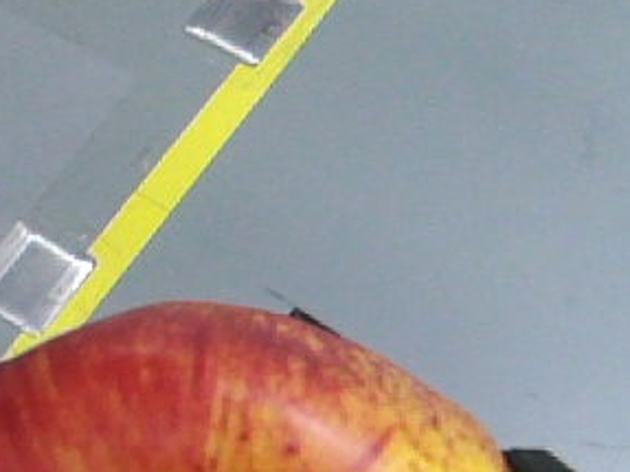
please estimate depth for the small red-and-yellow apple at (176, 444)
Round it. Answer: 4 in.
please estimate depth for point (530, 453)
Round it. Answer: 5 in.
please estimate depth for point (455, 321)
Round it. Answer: 47 in.
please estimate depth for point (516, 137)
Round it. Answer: 52 in.
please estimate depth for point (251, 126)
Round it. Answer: 52 in.
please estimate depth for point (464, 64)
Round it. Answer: 54 in.
